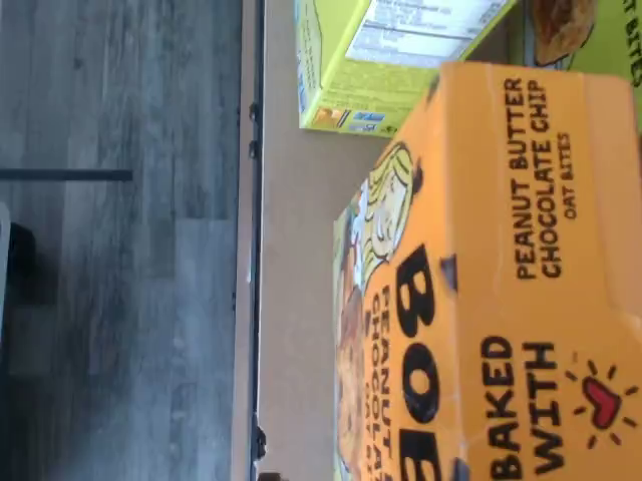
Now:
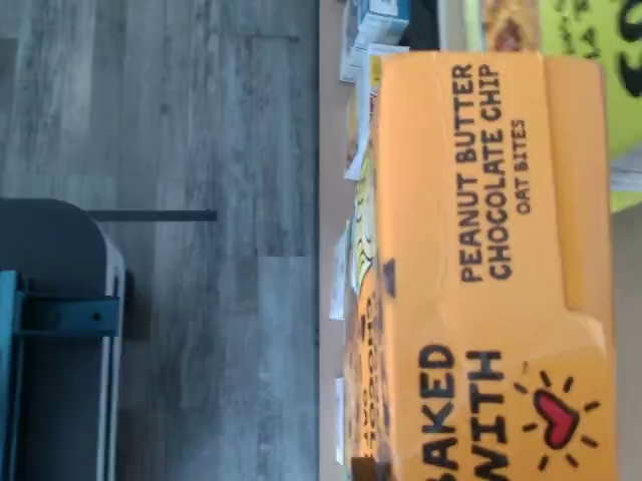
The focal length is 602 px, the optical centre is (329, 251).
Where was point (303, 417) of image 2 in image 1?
[220, 384]
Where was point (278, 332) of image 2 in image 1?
[195, 297]
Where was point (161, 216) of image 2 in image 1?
[71, 176]
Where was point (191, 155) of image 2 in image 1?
[105, 112]
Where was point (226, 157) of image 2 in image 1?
[143, 115]
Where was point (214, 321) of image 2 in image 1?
[126, 285]
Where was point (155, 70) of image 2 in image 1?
[70, 23]
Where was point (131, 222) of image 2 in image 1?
[39, 182]
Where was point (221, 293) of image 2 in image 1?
[135, 256]
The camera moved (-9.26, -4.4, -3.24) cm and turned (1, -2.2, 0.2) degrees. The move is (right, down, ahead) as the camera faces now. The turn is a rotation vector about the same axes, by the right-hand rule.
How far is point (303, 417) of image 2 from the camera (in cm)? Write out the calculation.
Same point in image 1: (220, 384)
Lens distortion: small
Corrected for the turn = (220, 384) rotated by (-1, 2.2, -0.2) degrees = (244, 395)
Parallax in x = 244 - 303 = -59 px
Pixels from centre = 244 - 329 = -85 px
Depth = (focal length × move right - pixels from centre × move ahead) / parallax = (602 × (-9.26) - (-85) × (-3.24)) / (-59) = (-5574.52 - 275.4) / (-59) = -5849.92 / (-59) = 99.2 cm
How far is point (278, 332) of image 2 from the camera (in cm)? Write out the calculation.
Same point in image 1: (195, 297)
Lens distortion: small
Corrected for the turn = (195, 297) rotated by (-1, 2.2, -0.2) degrees = (219, 308)
Parallax in x = 219 - 278 = -59 px
Pixels from centre = 219 - 329 = -110 px
Depth = (focal length × move right - pixels from centre × move ahead) / parallax = (602 × (-9.26) - (-110) × (-3.24)) / (-59) = (-5574.52 - 356.4) / (-59) = -5930.92 / (-59) = 100.5 cm
